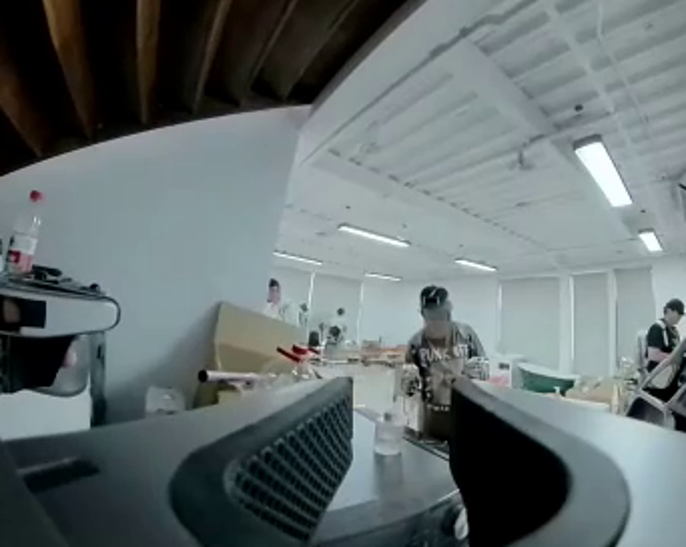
**Question:** Work out how far the spot at (388, 503) is from the camera's viewpoint. [mm]
**Answer:** 456 millimeters

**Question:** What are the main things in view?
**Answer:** Gripper jaws, a clear cup, a bottle, people, tables, ceiling lights, window blinds

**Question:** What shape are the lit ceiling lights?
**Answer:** Long, thin rectangles

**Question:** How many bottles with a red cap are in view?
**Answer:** One

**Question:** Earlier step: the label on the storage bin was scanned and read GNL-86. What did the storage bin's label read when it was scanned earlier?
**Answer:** The storage bin's label read GNL-86.

